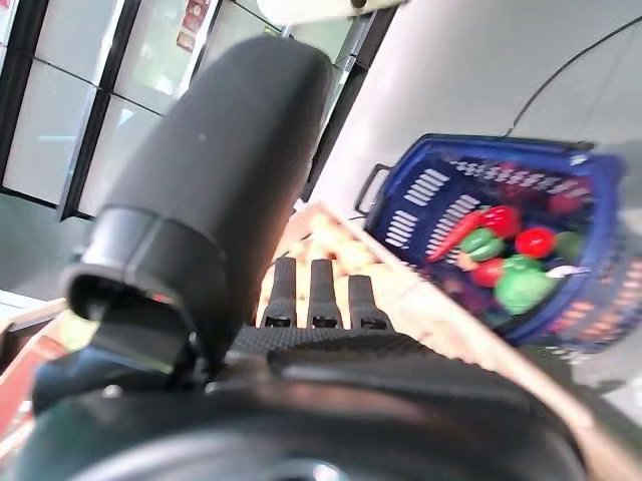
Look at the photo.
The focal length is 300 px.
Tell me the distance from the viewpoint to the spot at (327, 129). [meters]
2.01 m.

